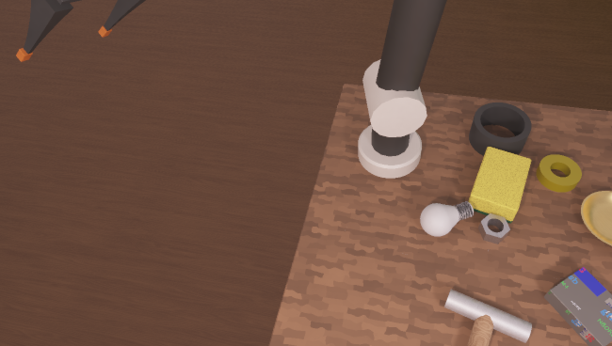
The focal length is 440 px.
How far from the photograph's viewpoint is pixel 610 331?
1.779 feet

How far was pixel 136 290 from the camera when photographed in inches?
54.99

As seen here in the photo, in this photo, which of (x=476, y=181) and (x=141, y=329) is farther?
(x=141, y=329)

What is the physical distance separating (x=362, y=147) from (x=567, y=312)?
393 millimetres

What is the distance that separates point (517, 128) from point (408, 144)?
0.701 feet

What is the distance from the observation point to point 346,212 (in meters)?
0.723

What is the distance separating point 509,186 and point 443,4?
314 mm

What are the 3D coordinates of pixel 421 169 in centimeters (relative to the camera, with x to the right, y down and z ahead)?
(20.5, -0.6, 76.1)

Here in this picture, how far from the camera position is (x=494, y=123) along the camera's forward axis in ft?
2.638

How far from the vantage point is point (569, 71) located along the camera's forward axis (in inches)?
70.66

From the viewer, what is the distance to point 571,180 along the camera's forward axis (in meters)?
0.693

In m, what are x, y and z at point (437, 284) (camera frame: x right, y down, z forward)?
(0.193, 0.163, 0.633)

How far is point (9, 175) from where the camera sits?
68.47 inches

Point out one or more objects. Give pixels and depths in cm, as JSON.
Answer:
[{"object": "hammer", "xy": [482, 334], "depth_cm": 56.0}, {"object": "box", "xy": [589, 309], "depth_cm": 56.1}]

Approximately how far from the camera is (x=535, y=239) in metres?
0.658

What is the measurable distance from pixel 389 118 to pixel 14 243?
1.450m
